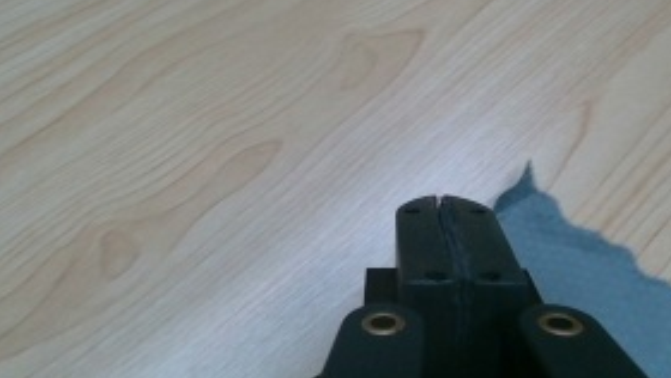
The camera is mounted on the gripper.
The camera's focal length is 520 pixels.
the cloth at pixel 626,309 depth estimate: 0.13 meters
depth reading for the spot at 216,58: 0.19 meters
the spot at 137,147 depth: 0.18 meters
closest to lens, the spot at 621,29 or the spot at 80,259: the spot at 80,259
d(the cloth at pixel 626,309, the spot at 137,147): 0.16 meters
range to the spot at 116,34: 0.20 meters
